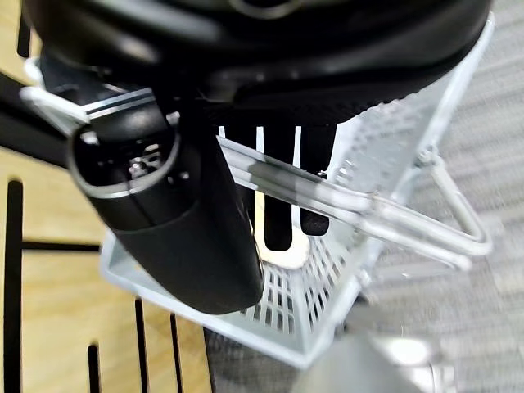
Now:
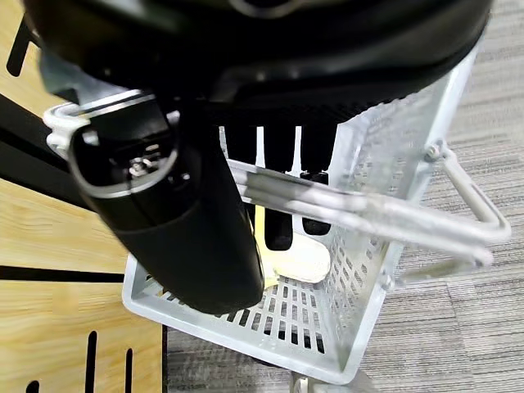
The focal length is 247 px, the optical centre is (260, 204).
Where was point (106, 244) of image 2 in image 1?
hidden
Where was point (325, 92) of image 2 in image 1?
on the gripper
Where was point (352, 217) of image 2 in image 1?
moved
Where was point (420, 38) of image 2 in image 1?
on the gripper
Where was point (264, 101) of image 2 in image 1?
on the gripper
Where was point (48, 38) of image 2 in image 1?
on the gripper
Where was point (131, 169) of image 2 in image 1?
on the gripper
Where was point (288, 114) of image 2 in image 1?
on the gripper
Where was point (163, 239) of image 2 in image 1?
on the gripper
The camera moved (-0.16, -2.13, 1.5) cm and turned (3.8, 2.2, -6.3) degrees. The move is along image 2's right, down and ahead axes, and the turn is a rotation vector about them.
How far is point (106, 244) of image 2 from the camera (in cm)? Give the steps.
Same point in image 1: hidden, so can't triangulate
Depth by eye ≈ 43.3 cm
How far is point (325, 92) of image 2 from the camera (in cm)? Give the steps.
Same point in image 1: it moves with the camera, so can't triangulate
Depth by eye ≈ 6.0 cm
